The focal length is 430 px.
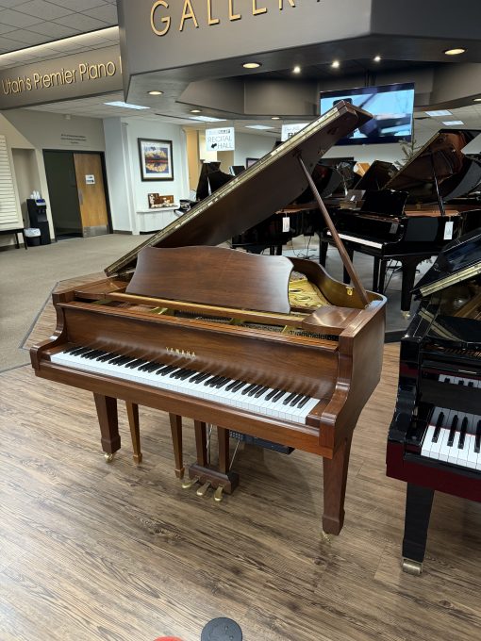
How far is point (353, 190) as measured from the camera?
259 inches

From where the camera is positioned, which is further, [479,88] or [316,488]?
[479,88]

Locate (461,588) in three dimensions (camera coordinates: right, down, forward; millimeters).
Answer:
(851, 1032, 1669)

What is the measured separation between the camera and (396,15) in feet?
9.96

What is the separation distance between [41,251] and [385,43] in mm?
8728

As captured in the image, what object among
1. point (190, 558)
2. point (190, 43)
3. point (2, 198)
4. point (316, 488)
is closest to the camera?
point (190, 558)

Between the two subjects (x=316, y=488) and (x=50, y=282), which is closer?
(x=316, y=488)

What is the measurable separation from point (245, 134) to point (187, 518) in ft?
50.7

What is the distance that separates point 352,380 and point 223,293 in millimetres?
681

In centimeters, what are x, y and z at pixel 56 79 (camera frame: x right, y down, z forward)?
(-285, -373, 671)

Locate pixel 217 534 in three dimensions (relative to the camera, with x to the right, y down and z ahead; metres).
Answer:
(-0.10, 0.97, 1.96)

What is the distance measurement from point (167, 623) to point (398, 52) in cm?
412

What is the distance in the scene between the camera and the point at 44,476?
238 centimetres

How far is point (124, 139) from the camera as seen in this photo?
37.8ft

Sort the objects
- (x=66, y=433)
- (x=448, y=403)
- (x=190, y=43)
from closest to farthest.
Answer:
(x=448, y=403) < (x=66, y=433) < (x=190, y=43)

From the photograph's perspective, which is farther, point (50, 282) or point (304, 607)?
point (50, 282)

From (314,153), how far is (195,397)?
1265 mm

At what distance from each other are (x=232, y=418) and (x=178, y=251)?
2.87ft

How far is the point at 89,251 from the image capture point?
975 cm

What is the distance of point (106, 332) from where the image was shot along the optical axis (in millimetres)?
2061

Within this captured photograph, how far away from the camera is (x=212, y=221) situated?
2.27 metres

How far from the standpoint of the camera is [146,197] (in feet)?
40.4

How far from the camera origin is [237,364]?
5.67 ft
